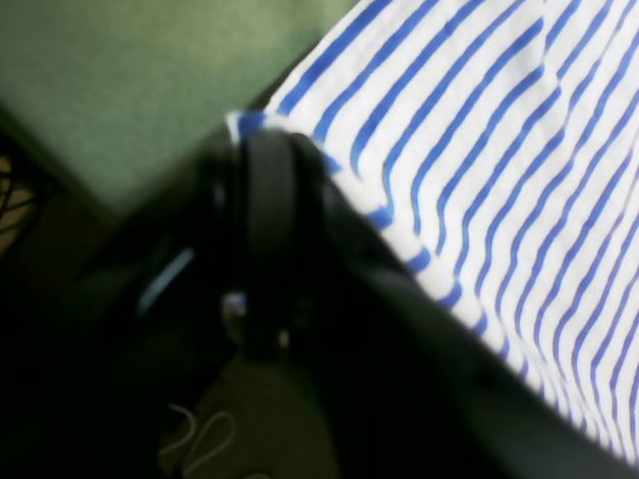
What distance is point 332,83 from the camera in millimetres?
231

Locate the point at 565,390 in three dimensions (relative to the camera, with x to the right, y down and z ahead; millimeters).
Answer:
(127, 78, 316)

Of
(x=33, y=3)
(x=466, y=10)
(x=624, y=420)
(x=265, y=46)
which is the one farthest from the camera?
(x=624, y=420)

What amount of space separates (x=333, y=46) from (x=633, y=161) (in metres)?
0.213

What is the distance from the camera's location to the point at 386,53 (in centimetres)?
24.6

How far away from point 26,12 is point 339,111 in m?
0.125

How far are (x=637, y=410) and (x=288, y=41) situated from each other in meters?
0.297

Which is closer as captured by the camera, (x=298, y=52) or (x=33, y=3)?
(x=33, y=3)

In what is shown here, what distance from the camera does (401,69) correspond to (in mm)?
251

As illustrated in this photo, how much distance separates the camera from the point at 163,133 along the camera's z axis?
0.630ft

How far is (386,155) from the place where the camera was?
24.6cm

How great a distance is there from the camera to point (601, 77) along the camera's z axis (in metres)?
0.328

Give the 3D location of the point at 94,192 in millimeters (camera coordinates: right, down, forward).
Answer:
(-77, -16, 179)

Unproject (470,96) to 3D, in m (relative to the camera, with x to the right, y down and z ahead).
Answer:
(0.071, -0.070, 0.273)

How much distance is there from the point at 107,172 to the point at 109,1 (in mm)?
60

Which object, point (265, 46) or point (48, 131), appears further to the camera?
point (265, 46)

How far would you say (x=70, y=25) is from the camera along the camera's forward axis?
17.3 centimetres

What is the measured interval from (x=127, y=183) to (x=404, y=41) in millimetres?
142

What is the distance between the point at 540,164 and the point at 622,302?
0.105 m

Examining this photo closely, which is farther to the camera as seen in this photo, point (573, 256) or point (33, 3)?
point (573, 256)

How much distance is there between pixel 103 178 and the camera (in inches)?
7.11

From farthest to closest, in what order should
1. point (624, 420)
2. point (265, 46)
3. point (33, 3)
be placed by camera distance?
point (624, 420), point (265, 46), point (33, 3)

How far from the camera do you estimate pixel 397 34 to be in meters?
0.249
